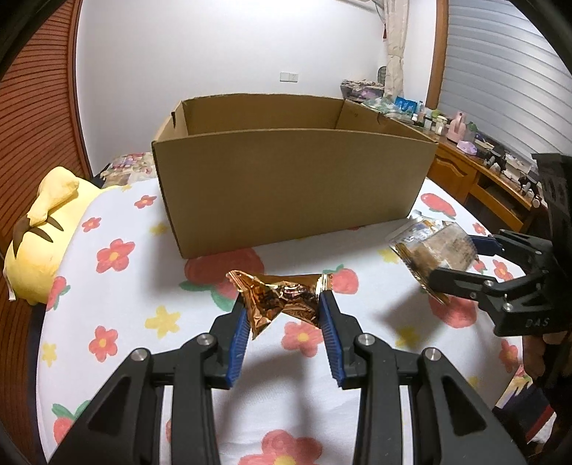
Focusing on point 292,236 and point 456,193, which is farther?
point 456,193

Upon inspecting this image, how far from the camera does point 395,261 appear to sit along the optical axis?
0.23m

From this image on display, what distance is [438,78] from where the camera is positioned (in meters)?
1.23

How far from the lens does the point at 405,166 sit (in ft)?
0.72

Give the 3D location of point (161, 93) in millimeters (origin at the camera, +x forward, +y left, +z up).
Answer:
(1400, 1033, 1154)

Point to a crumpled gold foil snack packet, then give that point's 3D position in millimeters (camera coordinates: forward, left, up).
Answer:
[282, 299], at (111, 2, -34)

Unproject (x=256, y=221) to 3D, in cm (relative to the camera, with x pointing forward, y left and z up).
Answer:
(20.7, 2.7, 1.0)

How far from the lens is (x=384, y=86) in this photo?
1.66 metres

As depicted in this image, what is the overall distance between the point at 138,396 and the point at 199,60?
80.75 inches

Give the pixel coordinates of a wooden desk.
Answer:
[484, 178]

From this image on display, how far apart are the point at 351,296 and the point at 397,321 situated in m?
0.05

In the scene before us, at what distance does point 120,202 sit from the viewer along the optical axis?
276 millimetres

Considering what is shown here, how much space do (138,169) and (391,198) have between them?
3.670 feet

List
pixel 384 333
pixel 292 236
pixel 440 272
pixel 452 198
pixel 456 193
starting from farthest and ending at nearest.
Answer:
pixel 456 193 > pixel 452 198 > pixel 292 236 > pixel 384 333 > pixel 440 272

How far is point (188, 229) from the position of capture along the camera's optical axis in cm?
18.7

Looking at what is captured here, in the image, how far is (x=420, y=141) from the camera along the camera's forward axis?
0.663 feet

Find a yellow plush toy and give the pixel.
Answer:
(42, 229)

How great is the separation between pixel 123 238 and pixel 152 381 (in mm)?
227

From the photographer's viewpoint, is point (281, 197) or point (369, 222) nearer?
point (281, 197)

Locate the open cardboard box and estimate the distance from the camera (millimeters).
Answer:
(289, 185), 191 millimeters

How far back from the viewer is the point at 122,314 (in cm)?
15.2
